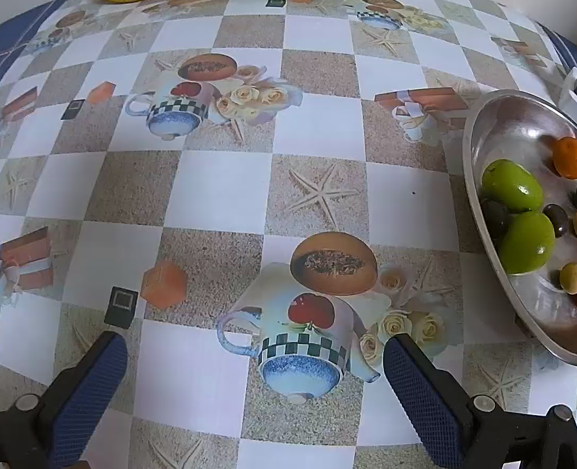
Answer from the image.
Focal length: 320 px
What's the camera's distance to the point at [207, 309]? 0.179 m
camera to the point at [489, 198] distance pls 0.193 m
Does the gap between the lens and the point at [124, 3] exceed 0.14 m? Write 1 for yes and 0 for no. 1
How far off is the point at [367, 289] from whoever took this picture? 0.187 m
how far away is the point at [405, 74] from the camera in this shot 0.255 m
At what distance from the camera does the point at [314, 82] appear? 0.246 m
